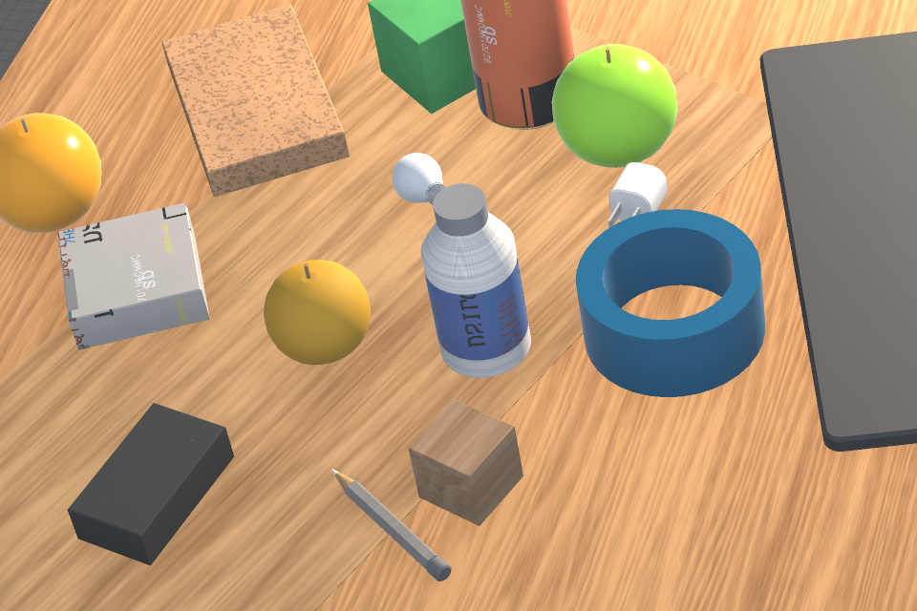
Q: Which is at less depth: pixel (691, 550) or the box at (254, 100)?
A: Looks like pixel (691, 550).
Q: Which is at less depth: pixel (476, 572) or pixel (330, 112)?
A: Looks like pixel (476, 572).
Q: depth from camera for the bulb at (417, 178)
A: 5.4 feet from the camera.
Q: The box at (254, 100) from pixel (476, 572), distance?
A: The distance is about 1.4 feet.
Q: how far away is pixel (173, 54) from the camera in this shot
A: Close to 5.8 feet.
